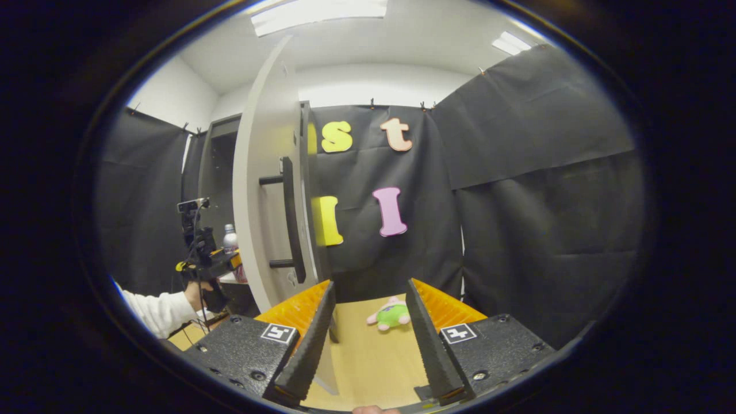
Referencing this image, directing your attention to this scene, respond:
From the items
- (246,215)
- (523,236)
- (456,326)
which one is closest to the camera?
(456,326)

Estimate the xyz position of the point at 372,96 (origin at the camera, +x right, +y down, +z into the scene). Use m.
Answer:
(0.029, -1.015, 1.176)

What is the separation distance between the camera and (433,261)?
3.506 ft

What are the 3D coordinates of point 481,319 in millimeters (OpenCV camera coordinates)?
(58, 64, 66)

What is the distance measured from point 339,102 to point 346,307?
1.561 m

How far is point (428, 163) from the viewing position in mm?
1076

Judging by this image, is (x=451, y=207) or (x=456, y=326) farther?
(x=451, y=207)

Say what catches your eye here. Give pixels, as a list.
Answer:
- counter (368,362)
- open cabinet door (261,190)

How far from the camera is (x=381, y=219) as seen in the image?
1049 millimetres

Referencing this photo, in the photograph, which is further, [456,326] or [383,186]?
[383,186]

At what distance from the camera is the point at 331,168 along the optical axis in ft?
3.428

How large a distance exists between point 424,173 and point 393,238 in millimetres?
488

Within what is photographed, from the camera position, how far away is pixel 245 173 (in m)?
0.126

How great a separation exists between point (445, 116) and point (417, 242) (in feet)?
3.024

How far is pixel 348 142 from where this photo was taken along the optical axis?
1072 millimetres

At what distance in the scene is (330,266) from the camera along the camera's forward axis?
3.288 ft

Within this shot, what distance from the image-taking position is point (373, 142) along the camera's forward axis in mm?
1088

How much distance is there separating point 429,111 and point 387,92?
40.9 cm
